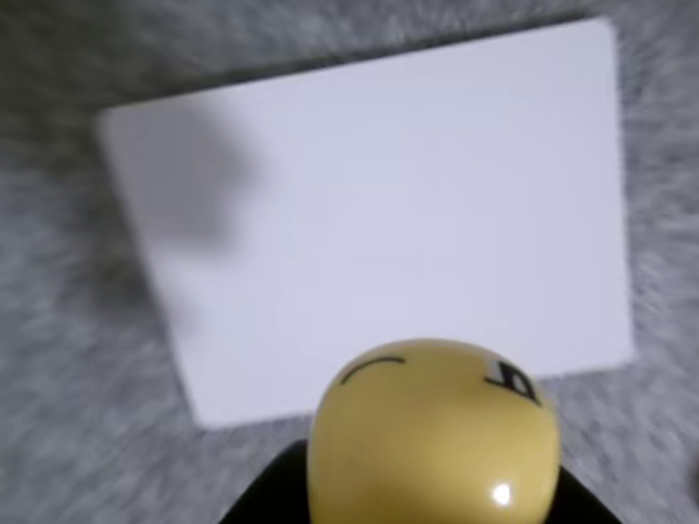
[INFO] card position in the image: x=370, y=211
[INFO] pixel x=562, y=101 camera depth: 16.6 centimeters
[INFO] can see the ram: No
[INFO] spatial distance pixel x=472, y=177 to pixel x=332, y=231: 6.8 centimeters
